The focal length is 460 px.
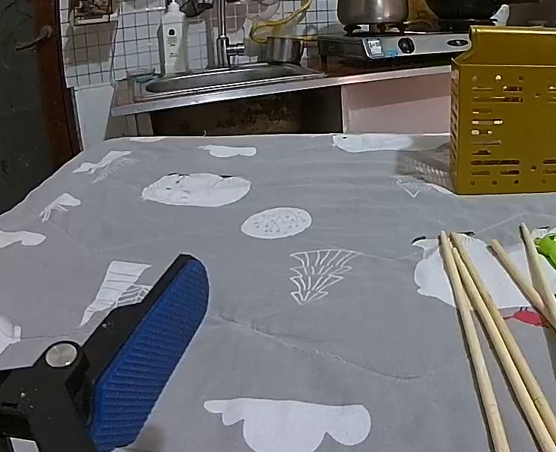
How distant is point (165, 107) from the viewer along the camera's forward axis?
107.0cm

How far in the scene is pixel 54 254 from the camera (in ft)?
1.217

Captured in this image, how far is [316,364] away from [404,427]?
6.4cm

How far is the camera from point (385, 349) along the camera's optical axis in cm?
25.0

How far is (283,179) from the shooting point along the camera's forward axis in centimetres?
50.3

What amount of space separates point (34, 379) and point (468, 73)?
0.412 metres

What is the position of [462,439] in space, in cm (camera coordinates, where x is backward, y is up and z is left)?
(-18.4, -10.1, -7.5)

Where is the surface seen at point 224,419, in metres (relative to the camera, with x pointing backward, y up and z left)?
(-0.215, -0.096, 0.030)

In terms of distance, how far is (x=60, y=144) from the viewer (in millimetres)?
1560

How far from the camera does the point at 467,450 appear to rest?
0.582ft

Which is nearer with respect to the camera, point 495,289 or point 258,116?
point 495,289

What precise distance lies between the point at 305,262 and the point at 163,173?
0.264 m

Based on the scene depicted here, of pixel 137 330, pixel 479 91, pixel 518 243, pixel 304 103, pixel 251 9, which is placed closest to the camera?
pixel 137 330

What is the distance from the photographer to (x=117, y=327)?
8.9 centimetres

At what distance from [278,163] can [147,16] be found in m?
1.221

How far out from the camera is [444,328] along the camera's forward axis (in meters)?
0.257

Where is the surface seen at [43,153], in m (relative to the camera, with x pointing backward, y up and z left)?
(-1.552, 0.213, 0.883)

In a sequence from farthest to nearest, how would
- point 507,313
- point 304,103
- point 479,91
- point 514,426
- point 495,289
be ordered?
1. point 304,103
2. point 479,91
3. point 495,289
4. point 507,313
5. point 514,426

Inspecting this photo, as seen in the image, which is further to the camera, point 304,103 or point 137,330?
point 304,103

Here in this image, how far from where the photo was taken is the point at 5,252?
36.8 cm

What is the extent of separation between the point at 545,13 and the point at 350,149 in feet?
6.517

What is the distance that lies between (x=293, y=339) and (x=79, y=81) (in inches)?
60.08
